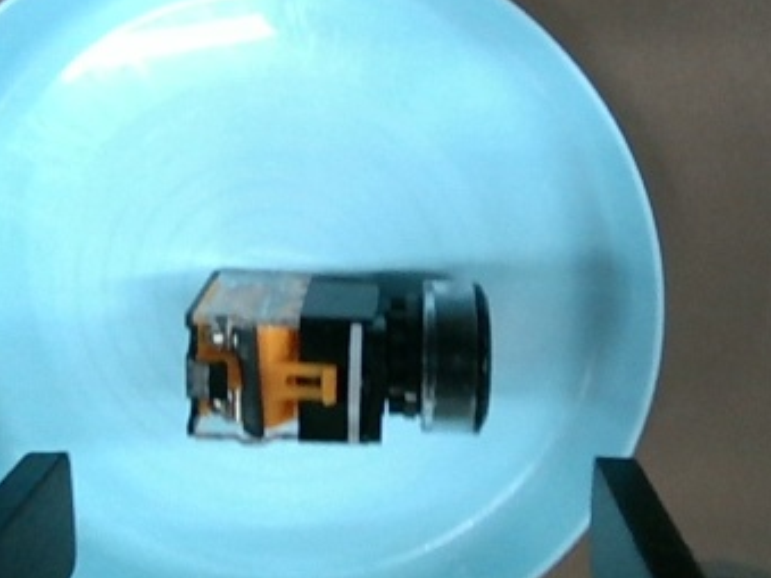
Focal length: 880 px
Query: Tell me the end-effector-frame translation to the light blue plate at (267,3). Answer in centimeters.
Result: 1.7 centimeters to the left, 9.7 centimeters up, 4.3 centimeters forward
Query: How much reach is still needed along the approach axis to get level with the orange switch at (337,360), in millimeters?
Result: approximately 26 millimeters
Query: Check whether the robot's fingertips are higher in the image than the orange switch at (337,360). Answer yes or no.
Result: no
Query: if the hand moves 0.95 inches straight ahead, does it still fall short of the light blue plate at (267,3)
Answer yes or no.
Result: yes
